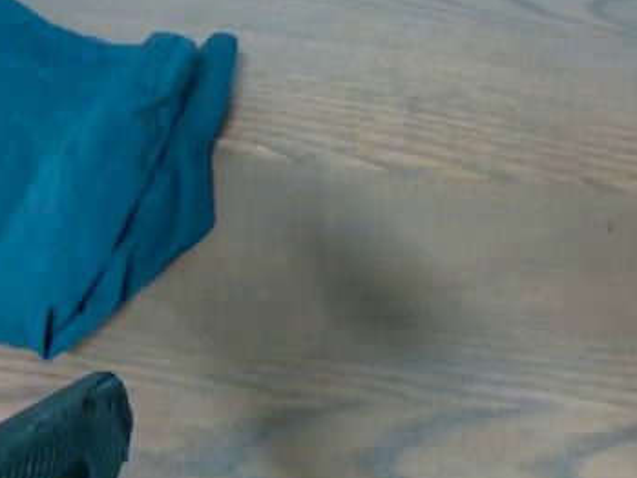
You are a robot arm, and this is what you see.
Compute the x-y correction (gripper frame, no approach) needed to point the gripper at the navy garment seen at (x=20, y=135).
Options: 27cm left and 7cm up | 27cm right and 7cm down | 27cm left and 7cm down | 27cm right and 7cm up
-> 27cm left and 7cm down
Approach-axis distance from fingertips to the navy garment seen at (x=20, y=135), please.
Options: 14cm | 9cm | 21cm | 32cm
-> 32cm
